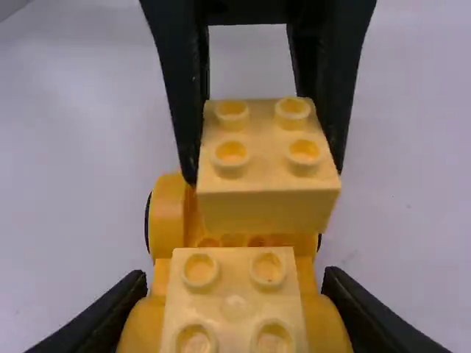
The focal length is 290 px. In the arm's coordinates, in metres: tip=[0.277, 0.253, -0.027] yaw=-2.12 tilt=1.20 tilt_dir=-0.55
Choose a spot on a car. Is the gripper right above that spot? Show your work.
Car: pixel (168, 217)
Where the gripper would land: (238, 285)
Gap right in the image: about -0.021 m
Gap up in the image: about 0.014 m
Image right, in the arm's axes = (cos(yaw), sin(yaw)) = (cos(-2.12), sin(-2.12)) = (-0.522, -0.853)
Image up, in the arm's axes = (-sin(yaw), cos(yaw)) = (0.853, -0.522)
Move = gap right * image right + gap up * image up = -0.021 * (-0.522, -0.853) + 0.014 * (0.853, -0.522) = (0.023, 0.011) m
New position = tip + move = (0.277, 0.253) + (0.023, 0.011) = (0.300, 0.264) m
Length of the move = sqrt(0.023^2 + 0.011^2) = 0.025 m
Lined up (within 0.02 m)? 0.025 >= 0.02, so no
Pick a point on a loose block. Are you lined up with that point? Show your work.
Loose block: pixel (269, 209)
Where the gripper would land: (238, 285)
Gap right in the image: about 0.008 m
Gap up in the image: about 0.004 m
Image right, in the arm's axes = (cos(yaw), sin(yaw)) = (cos(-2.12), sin(-2.12)) = (-0.522, -0.853)
Image up, in the arm's axes = (-sin(yaw), cos(yaw)) = (0.853, -0.522)
Move = gap right * image right + gap up * image up = 0.008 * (-0.522, -0.853) + 0.004 * (0.853, -0.522) = (-0.001, -0.009) m
New position = tip + move = (0.277, 0.253) + (-0.001, -0.009) = (0.276, 0.244) m
Length of the move = sqrt((-0.001)^2 + (-0.009)^2) = 0.009 m
Lined up (within 0.02 m)? 0.009 < 0.02, so yes
